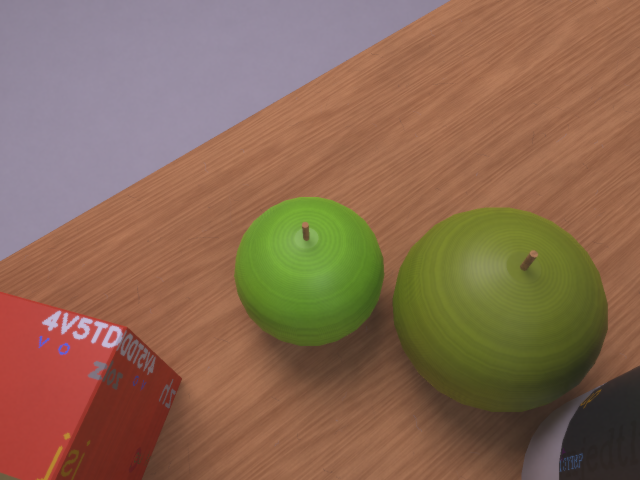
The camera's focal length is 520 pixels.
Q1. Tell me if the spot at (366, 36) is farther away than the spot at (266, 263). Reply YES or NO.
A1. YES.

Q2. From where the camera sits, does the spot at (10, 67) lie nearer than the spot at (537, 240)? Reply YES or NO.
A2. NO.

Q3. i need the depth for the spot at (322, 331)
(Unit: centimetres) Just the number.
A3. 20

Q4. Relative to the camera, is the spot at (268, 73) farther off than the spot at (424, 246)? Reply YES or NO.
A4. YES.

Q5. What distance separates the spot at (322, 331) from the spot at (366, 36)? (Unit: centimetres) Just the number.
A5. 116

